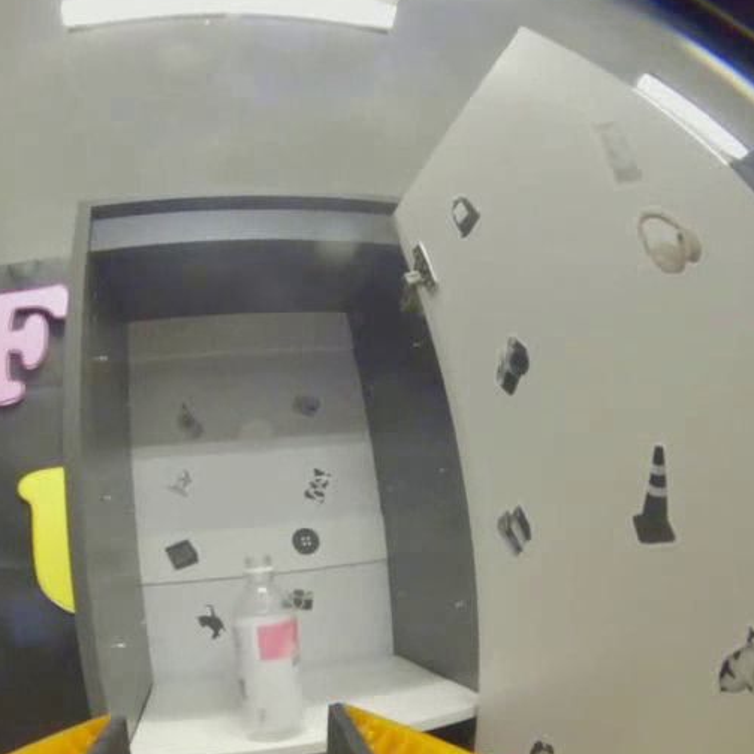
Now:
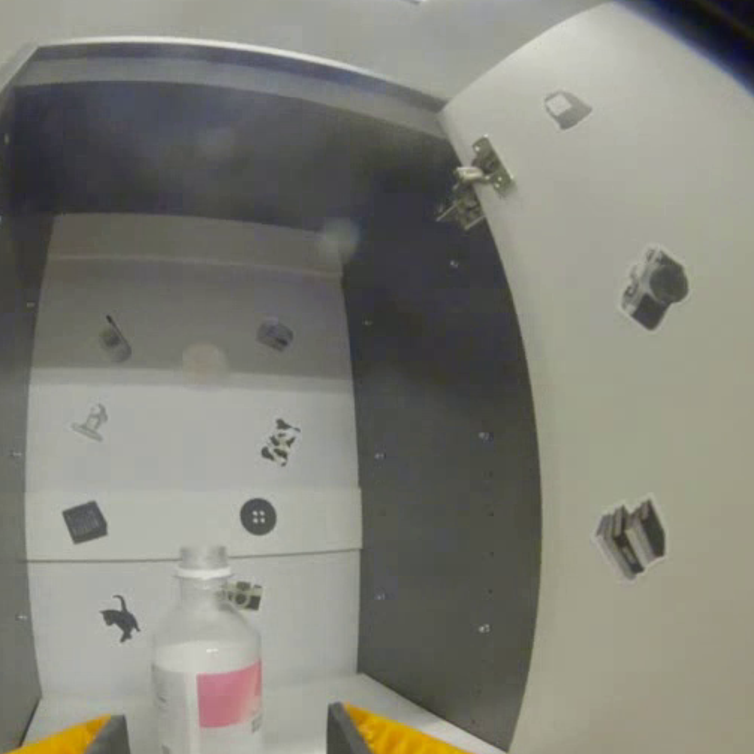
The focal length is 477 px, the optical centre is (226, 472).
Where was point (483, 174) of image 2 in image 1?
[421, 276]
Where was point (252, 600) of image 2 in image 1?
[306, 603]
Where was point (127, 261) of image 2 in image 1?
[188, 358]
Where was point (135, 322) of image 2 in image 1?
[202, 406]
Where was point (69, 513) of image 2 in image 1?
[170, 549]
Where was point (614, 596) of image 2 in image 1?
[513, 570]
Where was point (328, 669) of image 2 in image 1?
[367, 653]
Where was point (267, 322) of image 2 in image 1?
[299, 395]
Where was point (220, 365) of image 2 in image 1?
[267, 433]
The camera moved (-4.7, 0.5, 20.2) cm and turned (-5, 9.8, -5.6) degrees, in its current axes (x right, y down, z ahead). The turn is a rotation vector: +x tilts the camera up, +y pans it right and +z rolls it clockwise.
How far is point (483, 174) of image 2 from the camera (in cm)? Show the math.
In image 1: (421, 276)
Lens distortion: too large to triangulate
Depth ≈ 27.8 cm
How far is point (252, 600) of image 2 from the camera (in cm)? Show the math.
In image 1: (306, 603)
Lens distortion: too large to triangulate
Depth ≈ 50.8 cm
